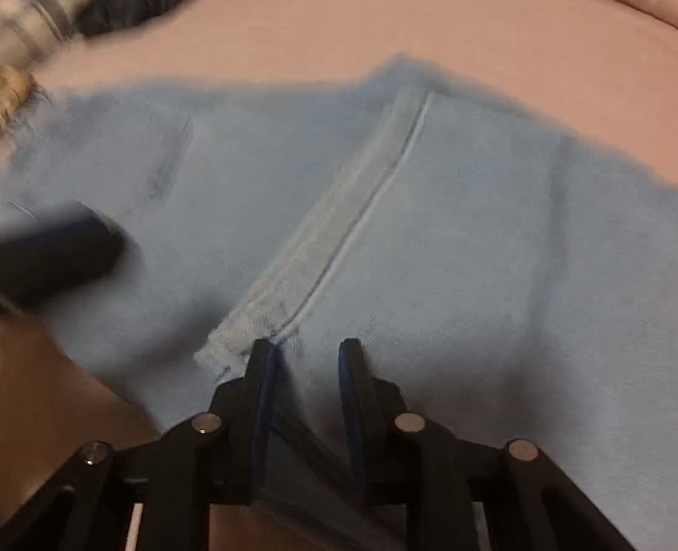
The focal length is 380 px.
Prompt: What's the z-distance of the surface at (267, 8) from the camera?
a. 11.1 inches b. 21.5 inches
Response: a

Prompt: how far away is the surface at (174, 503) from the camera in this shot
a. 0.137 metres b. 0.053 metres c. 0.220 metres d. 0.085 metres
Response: b

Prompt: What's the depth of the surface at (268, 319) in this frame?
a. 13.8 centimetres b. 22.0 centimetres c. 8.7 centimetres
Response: a

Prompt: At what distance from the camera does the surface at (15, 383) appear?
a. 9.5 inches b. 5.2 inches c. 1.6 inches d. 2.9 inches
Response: b

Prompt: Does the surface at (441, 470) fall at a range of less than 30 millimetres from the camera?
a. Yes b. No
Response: b

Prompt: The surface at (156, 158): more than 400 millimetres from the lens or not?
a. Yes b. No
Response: b

